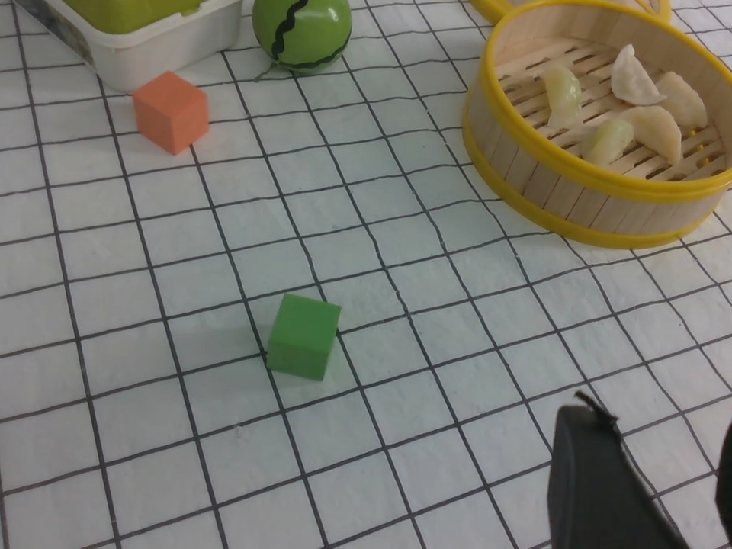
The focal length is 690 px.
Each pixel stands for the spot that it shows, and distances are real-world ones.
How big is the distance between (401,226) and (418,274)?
0.149 ft

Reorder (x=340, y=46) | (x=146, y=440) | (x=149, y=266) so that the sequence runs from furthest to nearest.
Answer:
(x=340, y=46) → (x=149, y=266) → (x=146, y=440)

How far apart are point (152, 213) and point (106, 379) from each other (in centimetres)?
12.8

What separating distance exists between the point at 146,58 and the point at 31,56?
0.110m

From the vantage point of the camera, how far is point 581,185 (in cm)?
47.0

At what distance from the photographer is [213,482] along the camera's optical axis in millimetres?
373

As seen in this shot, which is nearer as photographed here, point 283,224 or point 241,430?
point 241,430

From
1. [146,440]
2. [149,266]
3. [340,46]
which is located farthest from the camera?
[340,46]

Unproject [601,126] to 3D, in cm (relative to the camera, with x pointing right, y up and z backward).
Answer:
(18.5, 11.7, -53.6)

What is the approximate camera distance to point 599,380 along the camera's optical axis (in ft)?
1.488

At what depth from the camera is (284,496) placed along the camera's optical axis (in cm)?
37.4

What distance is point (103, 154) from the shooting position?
1.649 ft

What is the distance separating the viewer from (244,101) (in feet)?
1.852

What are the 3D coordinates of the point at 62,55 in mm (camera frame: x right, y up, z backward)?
(-239, 173, -560)

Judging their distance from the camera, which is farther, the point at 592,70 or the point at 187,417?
the point at 592,70

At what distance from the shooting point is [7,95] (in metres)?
0.522

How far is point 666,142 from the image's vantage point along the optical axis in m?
0.530

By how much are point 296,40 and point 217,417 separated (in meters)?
0.293

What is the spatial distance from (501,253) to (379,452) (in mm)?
189

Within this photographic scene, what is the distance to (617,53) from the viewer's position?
0.600m

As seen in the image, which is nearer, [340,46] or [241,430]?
[241,430]

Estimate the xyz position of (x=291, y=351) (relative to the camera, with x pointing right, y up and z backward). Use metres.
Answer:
(-0.043, -0.045, -0.398)

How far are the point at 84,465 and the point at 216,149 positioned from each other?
252mm
